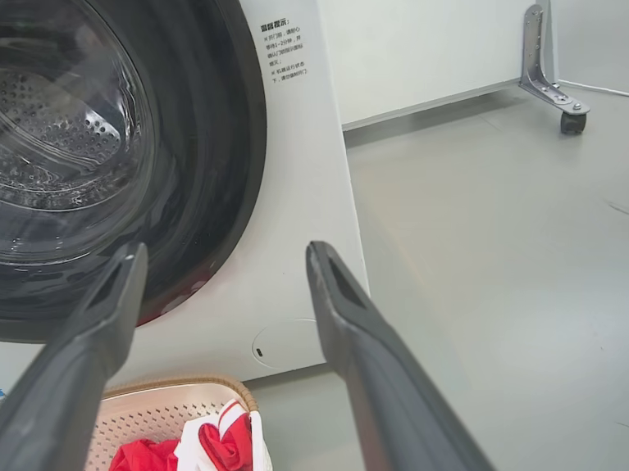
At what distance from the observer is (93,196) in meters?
0.39

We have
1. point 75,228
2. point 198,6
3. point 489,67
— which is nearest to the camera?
point 198,6

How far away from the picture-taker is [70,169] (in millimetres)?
386

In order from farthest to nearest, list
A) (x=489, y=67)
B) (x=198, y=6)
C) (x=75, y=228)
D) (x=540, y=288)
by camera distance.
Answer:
(x=489, y=67) > (x=540, y=288) > (x=75, y=228) > (x=198, y=6)

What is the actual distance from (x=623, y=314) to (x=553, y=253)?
0.462ft

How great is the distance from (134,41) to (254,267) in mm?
255

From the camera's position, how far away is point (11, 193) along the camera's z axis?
37.6 centimetres

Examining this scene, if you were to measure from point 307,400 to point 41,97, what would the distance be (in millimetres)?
506

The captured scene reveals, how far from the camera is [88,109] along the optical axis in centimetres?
36.4

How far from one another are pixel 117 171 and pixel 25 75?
4.72 inches

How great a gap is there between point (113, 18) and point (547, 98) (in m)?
1.01

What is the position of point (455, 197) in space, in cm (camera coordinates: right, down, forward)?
(28.5, -8.0, 89.7)

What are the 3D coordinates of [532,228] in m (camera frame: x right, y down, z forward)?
(0.378, -0.013, 0.783)

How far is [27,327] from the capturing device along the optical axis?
392mm

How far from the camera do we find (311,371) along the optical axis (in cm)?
61.8

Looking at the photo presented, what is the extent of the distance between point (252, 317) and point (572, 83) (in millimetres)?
1104

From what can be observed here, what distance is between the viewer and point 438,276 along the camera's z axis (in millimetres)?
733

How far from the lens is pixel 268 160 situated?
0.38 meters

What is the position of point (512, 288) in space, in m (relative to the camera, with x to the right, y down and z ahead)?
(0.302, 0.083, 0.684)

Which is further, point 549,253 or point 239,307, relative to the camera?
point 549,253

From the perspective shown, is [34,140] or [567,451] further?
[567,451]

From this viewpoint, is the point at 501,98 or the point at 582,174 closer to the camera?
the point at 582,174

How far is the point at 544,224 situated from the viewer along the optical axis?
0.78 meters
